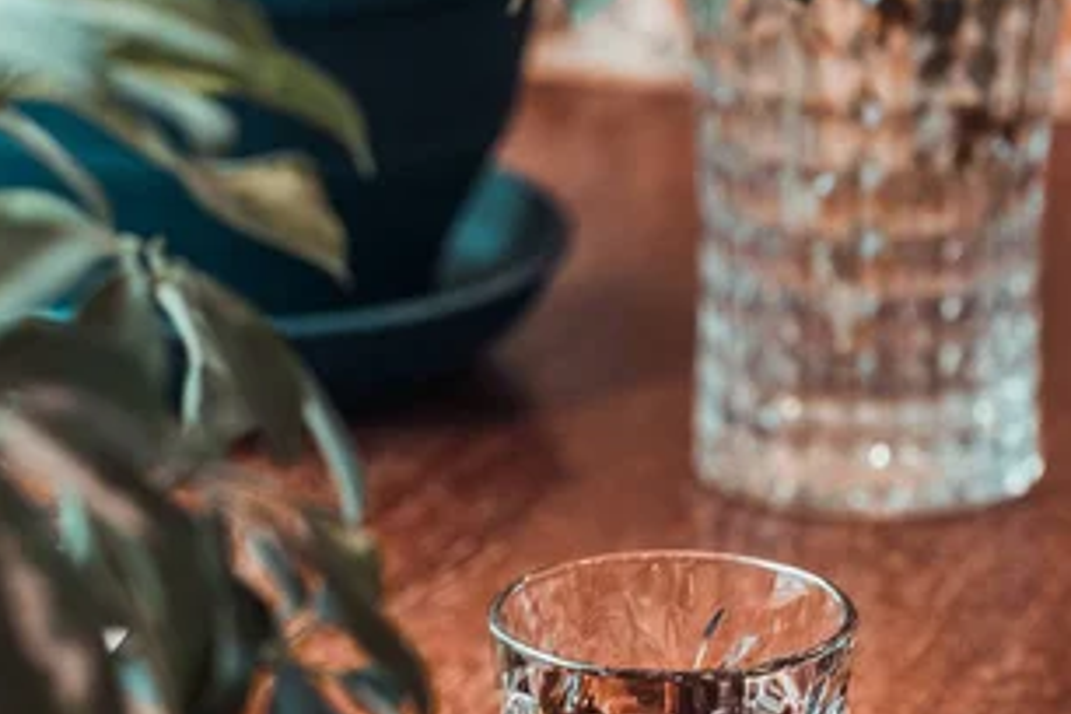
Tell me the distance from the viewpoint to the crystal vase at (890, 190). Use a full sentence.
In camera coordinates, the crystal vase at (890, 190) has a depth of 146 centimeters.
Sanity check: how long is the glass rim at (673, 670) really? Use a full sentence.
The longest side of the glass rim at (673, 670) is approximately 9 centimeters.
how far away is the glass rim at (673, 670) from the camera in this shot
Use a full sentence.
The distance from the camera to the glass rim at (673, 670) is 116 centimeters.
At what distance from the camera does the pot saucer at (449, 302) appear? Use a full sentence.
The pot saucer at (449, 302) sits 155 centimeters from the camera.
